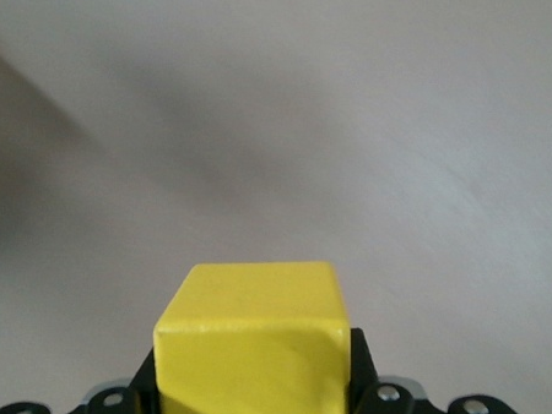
**So how far away from us is the surface at 38,132 in this picture in centimeters? Return JSON.**
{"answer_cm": 38.3}

**What's the difference between how far the surface at 0,141 is and how far the surface at 448,7 is from the camera in centimeters? Return JSON.**
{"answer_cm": 5.6}

**Which is farther from the spot the photo was taken from, the surface at 44,286 or the surface at 406,127? Return JSON.**
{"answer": "surface at 44,286"}

**Camera-to-surface at 172,77 range in centimeters? Return JSON.**
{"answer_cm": 36.4}

**Please report the distance between the lens and the surface at 509,322. Give it in centimeters. Return JSON.**
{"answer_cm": 36.6}

**Please compute the straight-line distance between the surface at 44,286 and the surface at 406,127. Give it in centimeters. Return JSON.**
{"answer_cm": 32.1}

